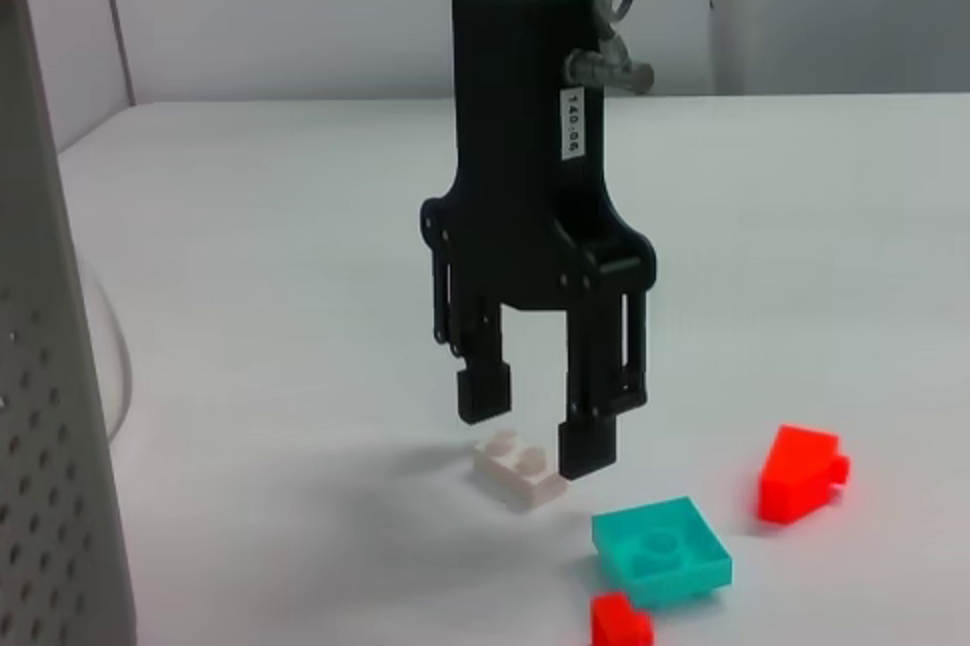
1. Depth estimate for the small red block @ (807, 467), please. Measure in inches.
It's 14.9 in away.
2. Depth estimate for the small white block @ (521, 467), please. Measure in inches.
It's 15.6 in away.
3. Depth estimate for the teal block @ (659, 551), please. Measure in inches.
It's 13.8 in away.
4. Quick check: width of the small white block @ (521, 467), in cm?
My estimate is 1.7 cm.
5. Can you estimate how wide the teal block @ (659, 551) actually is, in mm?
That'd be about 34 mm.
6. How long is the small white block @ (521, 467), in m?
Around 0.032 m, longest side.
